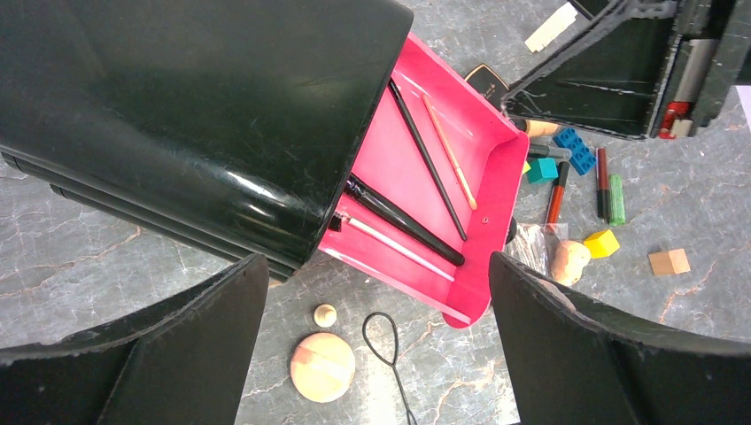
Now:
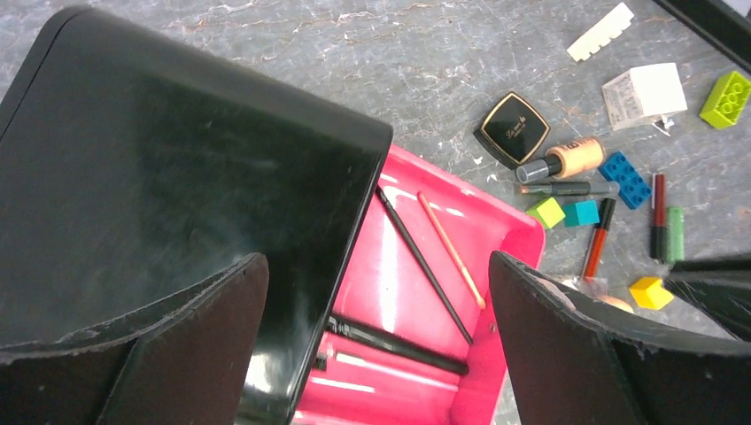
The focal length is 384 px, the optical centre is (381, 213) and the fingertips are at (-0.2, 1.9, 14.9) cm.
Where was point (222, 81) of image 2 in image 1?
out of view
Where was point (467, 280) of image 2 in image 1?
[461, 180]
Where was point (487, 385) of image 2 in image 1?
[479, 282]
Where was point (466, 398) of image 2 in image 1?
[461, 291]
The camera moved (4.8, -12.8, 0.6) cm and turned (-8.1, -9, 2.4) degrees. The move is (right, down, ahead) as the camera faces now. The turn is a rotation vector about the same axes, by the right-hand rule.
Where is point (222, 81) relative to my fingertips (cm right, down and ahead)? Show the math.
Same point in image 1: out of view, so can't triangulate
Depth ≈ 21.0 cm
Right of the camera = (x - centre x) · depth / focal length = (222 - 381) · 21.0 / 384 = -8.7 cm
Down from the camera = (y - centre y) · depth / focal length = (81 - 213) · 21.0 / 384 = -7.2 cm
From the fingertips = (right, down, depth) - fingertips = (-8.7, -7.2, 21.0) - (-0.2, 1.9, 14.9) = (-8.5, -9.1, 6.1) cm
Between the fingers? no
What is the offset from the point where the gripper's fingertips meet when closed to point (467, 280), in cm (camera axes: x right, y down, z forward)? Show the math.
Same point in image 1: (461, 180)
Lens distortion: small
Corrected for the turn = (461, 180) rotated by (8.1, 9, -2.4) degrees = (527, 116)
Shift in y = 116 - 280 = -164 px
Pixels from centre = 116 - 213 = -97 px
Depth = (focal length · move down - pixels from centre · move ahead) / shift = (384 · (-12.8) - (-97) · 0.6) / (-164) = (-4915.2 - (-58.2)) / (-164) = -4857 / (-164) = 29.6 cm
Right of the camera = (x - centre x) · depth / focal length = (467 - 381) · 29.6 / 384 = 6.6 cm
Down from the camera = (y - centre y) · depth / focal length = (280 - 213) · 29.6 / 384 = 5.2 cm
From the fingertips = (right, down, depth) - fingertips = (6.6, 5.2, 29.6) - (-0.2, 1.9, 14.9) = (6.8, 3.3, 14.7) cm
Between the fingers? no
